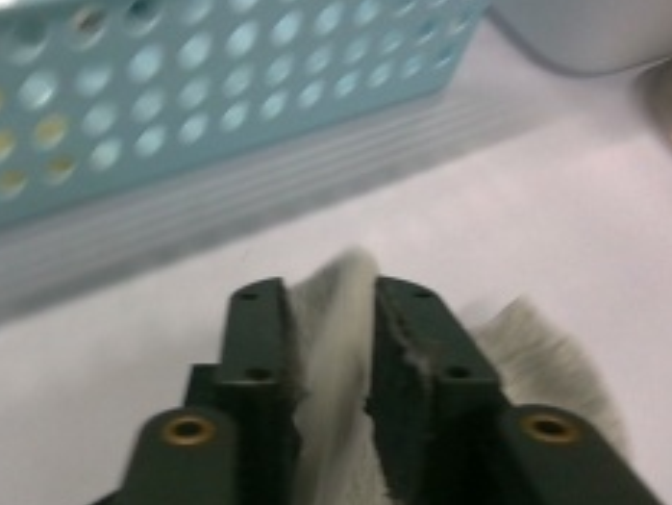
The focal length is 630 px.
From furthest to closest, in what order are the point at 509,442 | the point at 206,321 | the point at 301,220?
the point at 301,220
the point at 206,321
the point at 509,442

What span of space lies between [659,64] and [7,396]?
306 mm

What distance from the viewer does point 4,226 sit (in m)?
0.192

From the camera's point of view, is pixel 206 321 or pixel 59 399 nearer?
pixel 59 399

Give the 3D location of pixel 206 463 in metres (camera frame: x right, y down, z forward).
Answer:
(-0.013, 0.022, 0.062)

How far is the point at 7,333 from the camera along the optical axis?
0.566 feet

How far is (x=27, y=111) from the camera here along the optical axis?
16.1 centimetres

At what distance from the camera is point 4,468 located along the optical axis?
0.152 meters

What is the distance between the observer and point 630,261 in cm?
23.8

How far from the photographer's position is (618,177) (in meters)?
0.263

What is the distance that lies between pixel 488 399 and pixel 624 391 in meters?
0.152

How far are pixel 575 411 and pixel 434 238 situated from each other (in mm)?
73

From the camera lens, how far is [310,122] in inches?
9.34

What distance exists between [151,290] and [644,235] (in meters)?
0.183

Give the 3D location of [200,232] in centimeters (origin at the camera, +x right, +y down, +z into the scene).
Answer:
(-4.6, -0.7, 20.7)

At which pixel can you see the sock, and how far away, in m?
(535, 359), 0.201 m

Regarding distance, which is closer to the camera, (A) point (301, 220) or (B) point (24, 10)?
(B) point (24, 10)

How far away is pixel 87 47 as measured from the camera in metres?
0.155
